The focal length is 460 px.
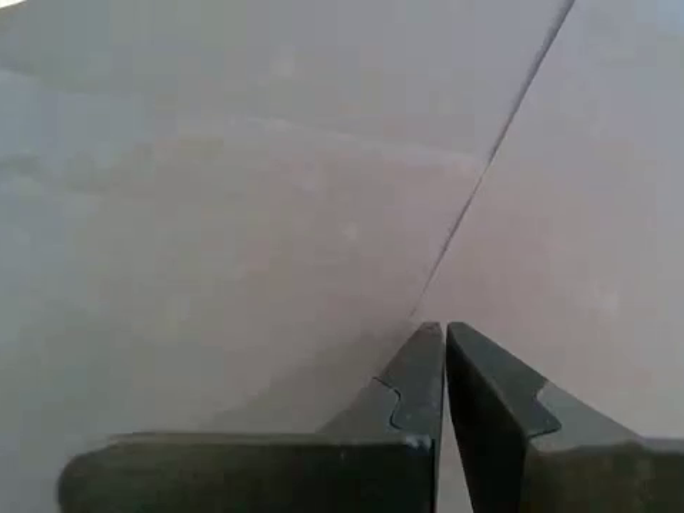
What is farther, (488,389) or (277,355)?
(277,355)

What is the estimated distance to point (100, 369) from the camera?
11.6cm

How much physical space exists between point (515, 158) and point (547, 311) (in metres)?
0.051

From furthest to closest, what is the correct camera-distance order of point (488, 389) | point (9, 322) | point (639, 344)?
point (639, 344)
point (9, 322)
point (488, 389)

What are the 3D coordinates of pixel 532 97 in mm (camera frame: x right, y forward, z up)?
(66, 154, 55)

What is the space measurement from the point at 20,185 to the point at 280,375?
0.258 feet

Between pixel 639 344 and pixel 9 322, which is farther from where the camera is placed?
pixel 639 344

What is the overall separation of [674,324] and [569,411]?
0.392ft

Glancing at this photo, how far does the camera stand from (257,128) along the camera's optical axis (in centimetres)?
13.4

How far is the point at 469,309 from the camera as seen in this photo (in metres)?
0.135

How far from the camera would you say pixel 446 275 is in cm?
13.6

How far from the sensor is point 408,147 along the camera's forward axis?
0.466 ft

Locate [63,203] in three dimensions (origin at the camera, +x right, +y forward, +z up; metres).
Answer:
(-0.069, 0.121, 0.013)

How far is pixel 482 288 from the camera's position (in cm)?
13.7

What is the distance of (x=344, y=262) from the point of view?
0.131m

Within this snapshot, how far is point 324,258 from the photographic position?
5.14 inches

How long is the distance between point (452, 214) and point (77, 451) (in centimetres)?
11.5

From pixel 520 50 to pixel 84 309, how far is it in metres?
0.158

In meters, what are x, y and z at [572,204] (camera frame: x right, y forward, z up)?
(0.077, 0.148, 0.018)

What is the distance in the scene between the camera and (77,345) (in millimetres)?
116

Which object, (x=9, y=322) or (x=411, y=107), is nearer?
(x=9, y=322)

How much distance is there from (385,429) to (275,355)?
0.231ft

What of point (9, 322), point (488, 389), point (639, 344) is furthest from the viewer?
point (639, 344)
